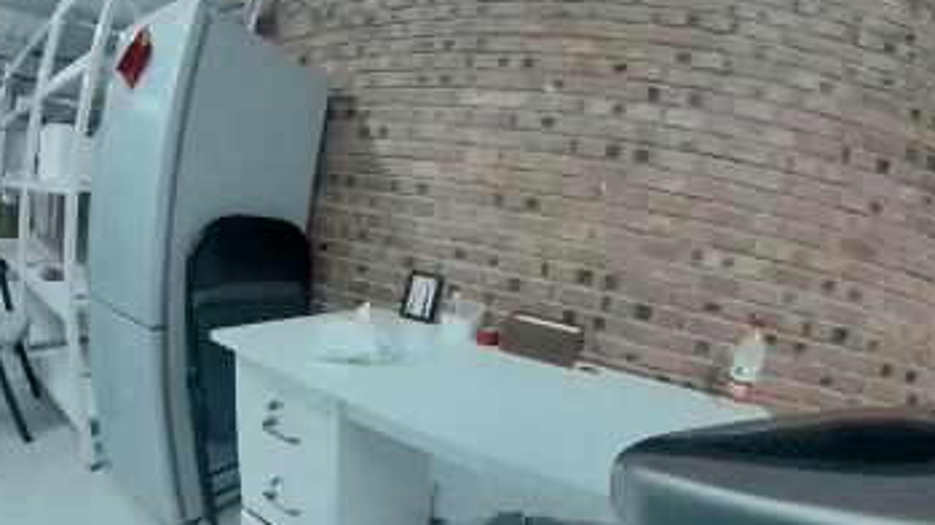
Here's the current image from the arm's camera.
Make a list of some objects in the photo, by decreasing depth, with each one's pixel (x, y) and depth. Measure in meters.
1. black picture frame: [421, 301], 1.222 m
2. brown box: [529, 336], 1.028 m
3. white bottle: [748, 360], 0.845 m
4. white plastic bag: [357, 338], 0.751 m

